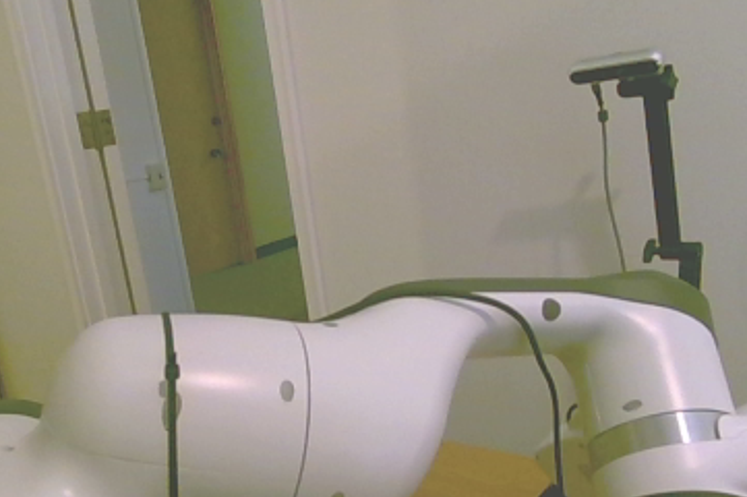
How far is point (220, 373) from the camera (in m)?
0.36
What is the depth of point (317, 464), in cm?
36.6
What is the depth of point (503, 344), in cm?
50.3
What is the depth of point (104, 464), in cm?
34.6
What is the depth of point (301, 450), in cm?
37.0
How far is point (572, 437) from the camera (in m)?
0.64
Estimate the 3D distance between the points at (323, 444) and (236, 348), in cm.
5.9
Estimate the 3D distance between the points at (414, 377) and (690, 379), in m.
0.19
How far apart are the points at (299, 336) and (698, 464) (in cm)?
24.2
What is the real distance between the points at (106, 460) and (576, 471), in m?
0.42
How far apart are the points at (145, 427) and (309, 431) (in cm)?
7.1
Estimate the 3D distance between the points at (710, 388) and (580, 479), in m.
0.19
